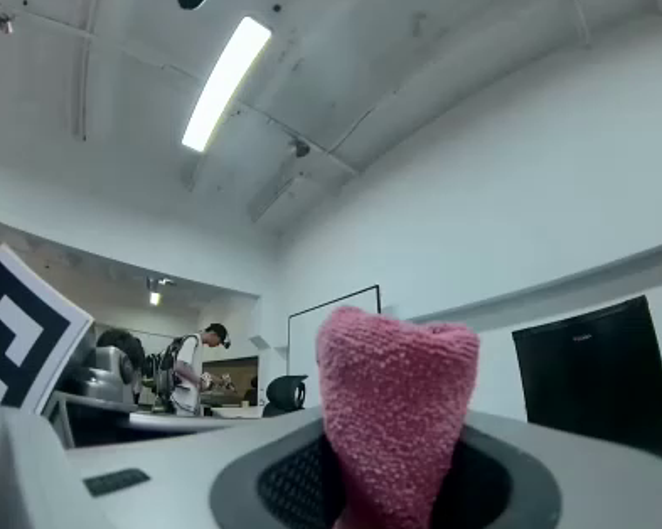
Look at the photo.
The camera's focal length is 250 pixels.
the surface at x=587, y=255 distance from lens:
794mm
depth gap the surface at x=246, y=106 vs the surface at x=491, y=176:
613mm
the surface at x=177, y=179 distance to camera:
2994mm
the cloth @ x=391, y=405 z-depth:
58mm
the surface at x=526, y=203 vs the surface at x=310, y=327 farther:
the surface at x=310, y=327
the surface at x=437, y=447 observed depth:
59mm
